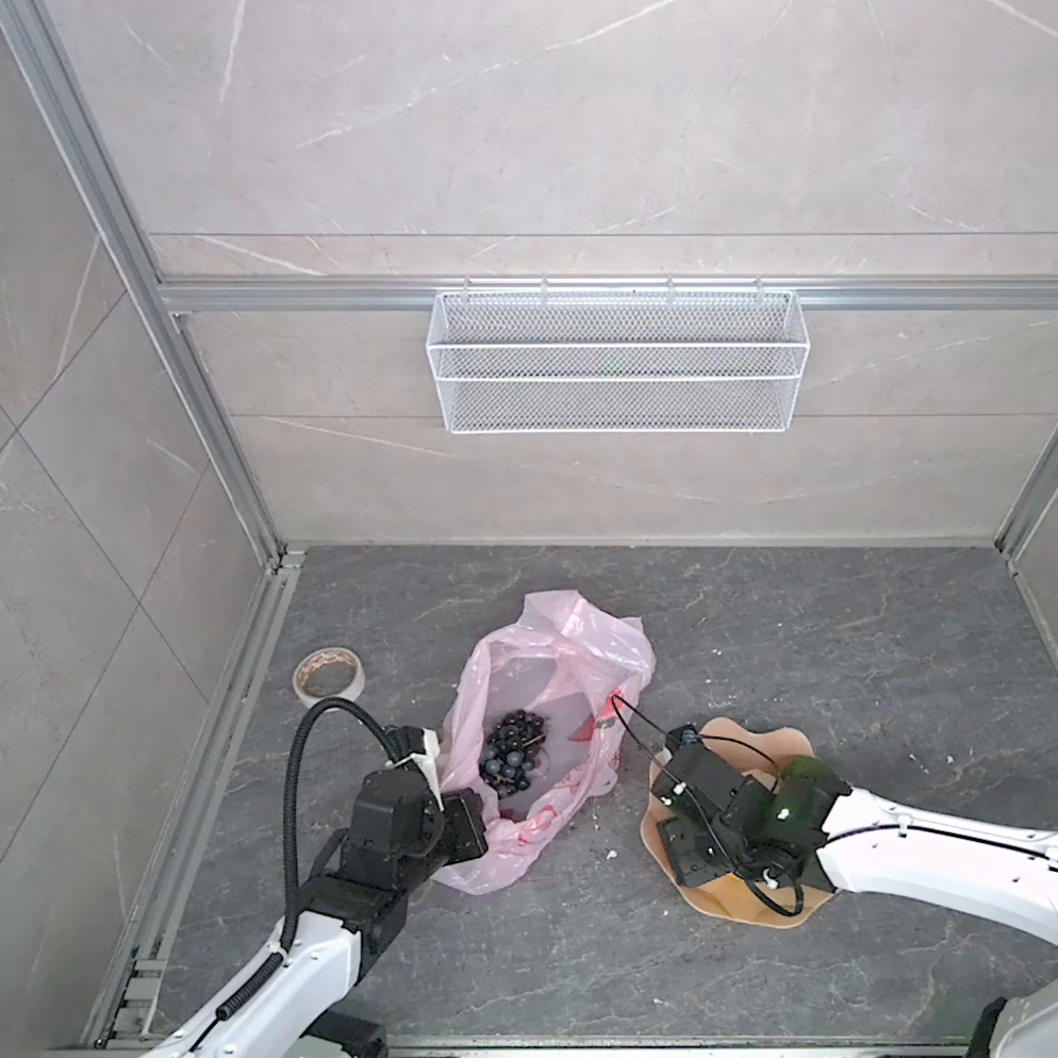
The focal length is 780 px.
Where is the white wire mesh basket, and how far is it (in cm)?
(501, 370), 95.6 cm
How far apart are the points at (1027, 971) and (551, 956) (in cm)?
51.2
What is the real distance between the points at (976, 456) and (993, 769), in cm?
45.7
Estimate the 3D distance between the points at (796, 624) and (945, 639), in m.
0.212
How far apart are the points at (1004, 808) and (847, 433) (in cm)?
54.0
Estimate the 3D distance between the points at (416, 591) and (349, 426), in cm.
25.6
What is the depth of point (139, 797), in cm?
94.5
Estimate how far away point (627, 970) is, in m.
0.833
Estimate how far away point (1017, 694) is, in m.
1.061
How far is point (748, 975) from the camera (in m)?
0.828
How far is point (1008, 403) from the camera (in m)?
1.078
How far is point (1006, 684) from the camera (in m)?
1.067
